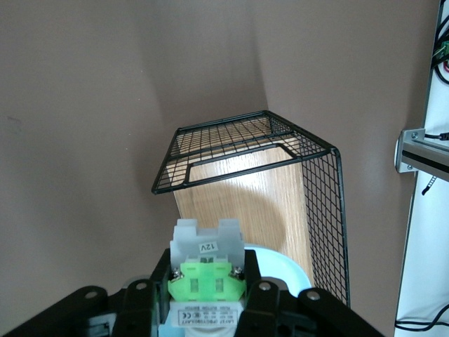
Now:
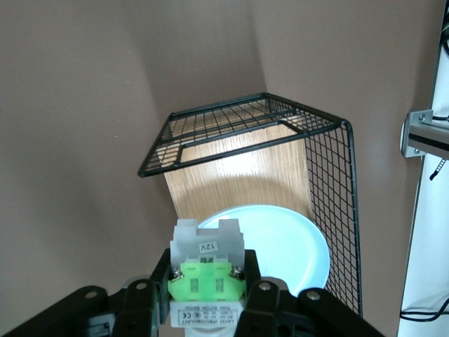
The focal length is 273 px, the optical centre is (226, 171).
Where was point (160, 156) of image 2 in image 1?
[170, 174]
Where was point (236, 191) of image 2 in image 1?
[238, 204]
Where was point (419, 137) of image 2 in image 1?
[412, 154]
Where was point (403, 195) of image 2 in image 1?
[398, 208]
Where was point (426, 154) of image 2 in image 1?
[419, 170]
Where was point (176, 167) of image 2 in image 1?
[185, 186]
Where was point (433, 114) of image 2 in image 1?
[426, 132]
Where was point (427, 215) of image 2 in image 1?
[421, 227]
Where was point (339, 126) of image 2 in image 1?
[330, 152]
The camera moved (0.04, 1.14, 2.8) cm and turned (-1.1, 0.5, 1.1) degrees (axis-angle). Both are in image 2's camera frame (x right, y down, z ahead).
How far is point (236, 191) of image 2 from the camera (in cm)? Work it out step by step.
Same point in image 1: (238, 204)
Lens distortion: small
With the camera's turn undone = (238, 204) rotated by (1.1, -0.5, -1.1) degrees = (236, 198)
Disparity in y = 198 − 191 = 7 px, too small to triangulate
Estimated depth ≈ 30.2 cm
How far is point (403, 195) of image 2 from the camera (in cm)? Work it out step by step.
Same point in image 1: (398, 208)
Lens distortion: small
With the camera's turn undone = (398, 208) rotated by (1.1, -0.5, -1.1) degrees = (395, 199)
Disparity in x = 395 − 403 = -8 px, too small to triangulate
Estimated depth ≈ 51.8 cm
